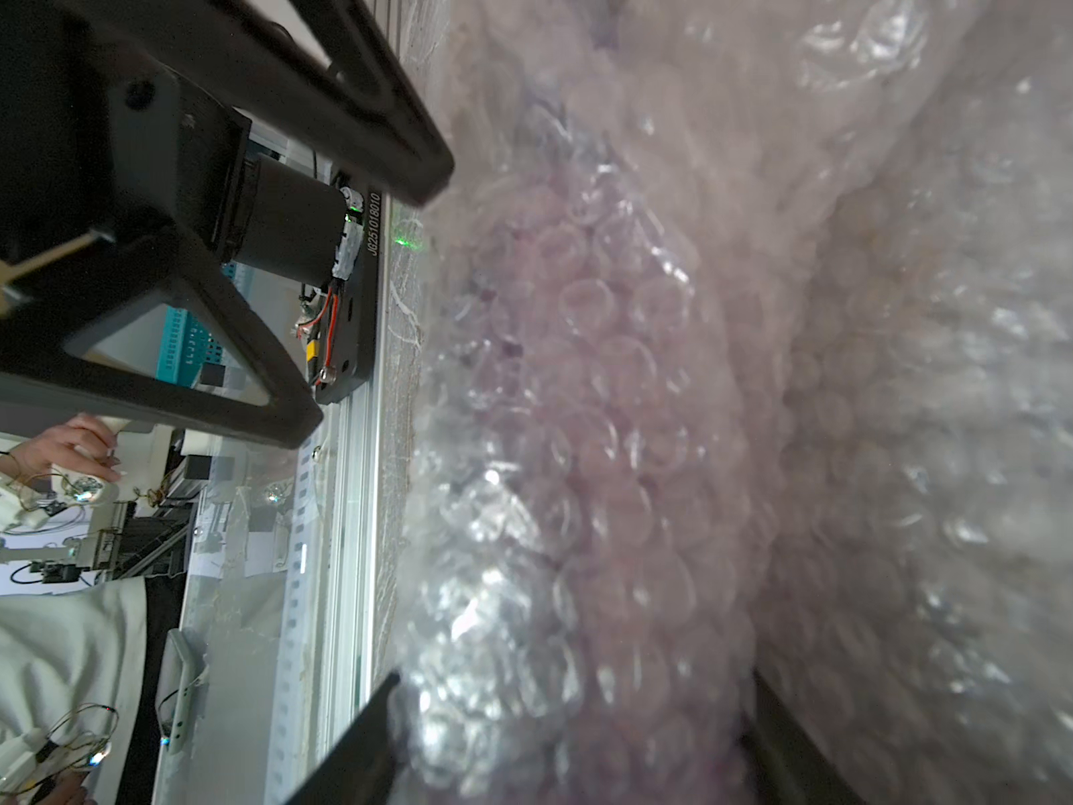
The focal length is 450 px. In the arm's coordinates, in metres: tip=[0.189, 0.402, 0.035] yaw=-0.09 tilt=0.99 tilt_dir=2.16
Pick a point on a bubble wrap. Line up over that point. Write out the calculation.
Bubble wrap: at (1000, 610)
Going straight down, the gripper lands at: (640, 635)
Offset right in the picture ≈ 0.068 m
Offset up in the picture ≈ 0.014 m
Picture right, in the arm's axes = (cos(yaw), sin(yaw)) = (cos(-0.09), sin(-0.09)) = (0.996, -0.090)
Picture up, in the arm's axes = (-sin(yaw), cos(yaw)) = (0.090, 0.996)
Move = offset right × picture right + offset up × picture up = 0.068 × (0.996, -0.090) + 0.014 × (0.090, 0.996) = (0.069, 0.008) m
New position = tip + move = (0.189, 0.402) + (0.069, 0.008) = (0.258, 0.410) m
Distance to move = √(0.069² + 0.008²) = 0.069 m
Lined up before moving (within 0.02 m)? 0.069 ≥ 0.02, so no
